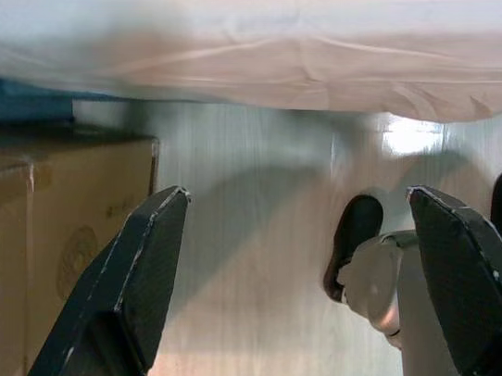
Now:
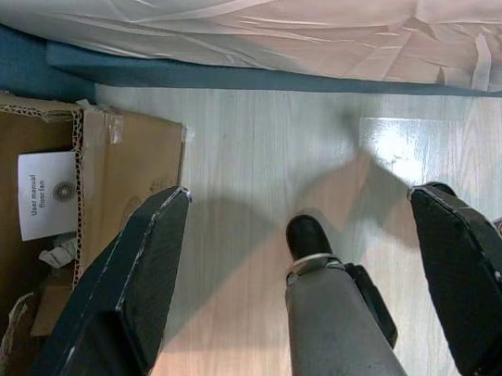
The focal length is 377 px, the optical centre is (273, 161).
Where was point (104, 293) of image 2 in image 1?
on the gripper
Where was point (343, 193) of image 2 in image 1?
[314, 206]
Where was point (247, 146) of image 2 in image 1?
[219, 160]
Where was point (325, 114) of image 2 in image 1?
[297, 127]
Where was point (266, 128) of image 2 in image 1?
[237, 141]
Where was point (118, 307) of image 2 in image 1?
on the gripper
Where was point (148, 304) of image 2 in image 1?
on the gripper
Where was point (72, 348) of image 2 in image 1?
on the gripper
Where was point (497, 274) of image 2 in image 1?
on the gripper
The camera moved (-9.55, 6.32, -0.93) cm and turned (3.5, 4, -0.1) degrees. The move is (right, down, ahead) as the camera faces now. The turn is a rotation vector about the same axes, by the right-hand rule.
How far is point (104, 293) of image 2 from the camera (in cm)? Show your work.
In image 1: it moves with the camera, so can't triangulate
Depth by eye ≈ 6.8 cm
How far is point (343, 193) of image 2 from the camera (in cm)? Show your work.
In image 1: (314, 206)
Lens distortion: small
Corrected for the turn = (314, 206) rotated by (-3.5, -4, 0.1) degrees = (288, 229)
Parallax in x = 288 − 343 = -55 px
Pixels from centre = 288 − 273 = 15 px
Depth = (focal length × move right − pixels from centre × move ahead) / parallax = (377 × (-9.55) − 15 × (-0.93)) / (-55) = (-3600.35 − (-13.95)) / (-55) = -3586.4 / (-55) = 65.2 cm
